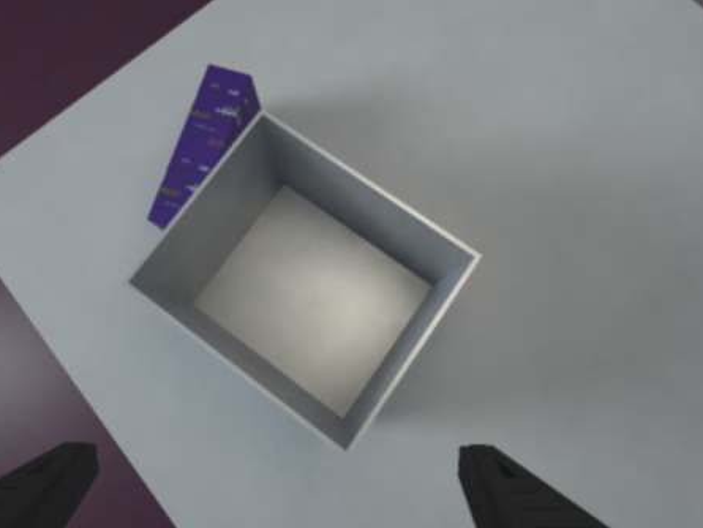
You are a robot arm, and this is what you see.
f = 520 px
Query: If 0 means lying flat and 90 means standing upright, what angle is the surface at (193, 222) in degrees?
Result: 90
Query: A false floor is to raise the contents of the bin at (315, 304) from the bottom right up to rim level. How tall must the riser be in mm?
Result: 142
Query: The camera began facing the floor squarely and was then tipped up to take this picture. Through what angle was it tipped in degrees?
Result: 10
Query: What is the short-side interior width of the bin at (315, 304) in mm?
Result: 130
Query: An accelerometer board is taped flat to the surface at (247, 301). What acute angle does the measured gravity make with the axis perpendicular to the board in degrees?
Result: 0
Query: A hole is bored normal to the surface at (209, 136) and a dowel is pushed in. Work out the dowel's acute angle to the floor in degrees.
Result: 90
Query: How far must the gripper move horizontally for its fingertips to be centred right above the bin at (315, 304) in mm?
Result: 67
